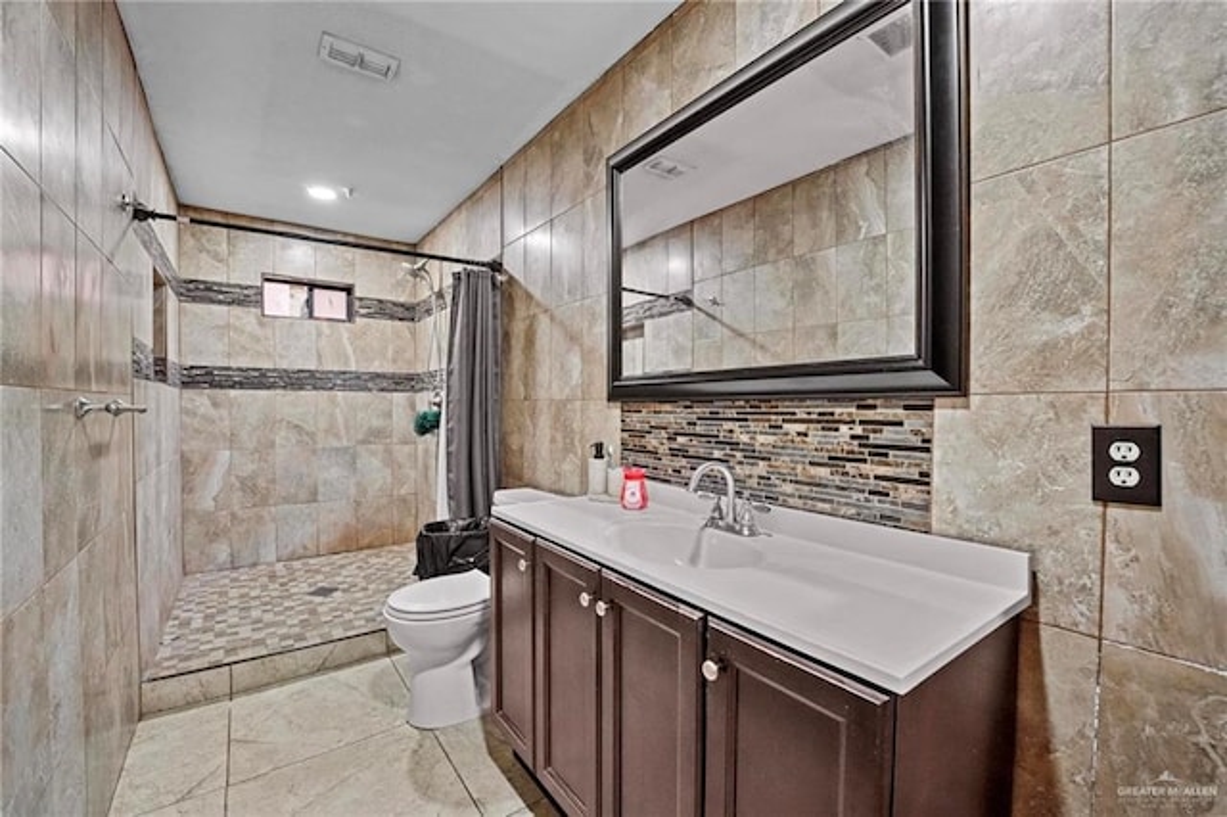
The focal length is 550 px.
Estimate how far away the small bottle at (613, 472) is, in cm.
208.1
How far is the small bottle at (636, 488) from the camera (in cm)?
184.6
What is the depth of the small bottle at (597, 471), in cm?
211.9
